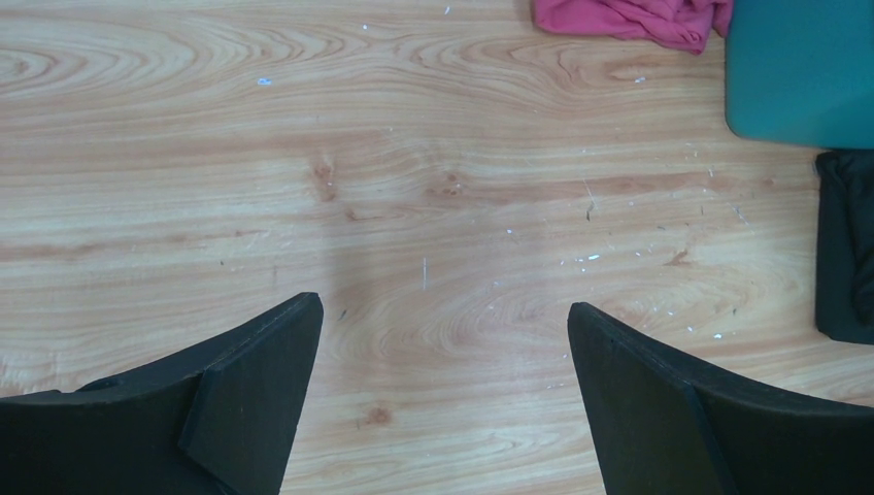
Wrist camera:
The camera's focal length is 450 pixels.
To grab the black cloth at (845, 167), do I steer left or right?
Right
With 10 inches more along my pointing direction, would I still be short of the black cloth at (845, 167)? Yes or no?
No
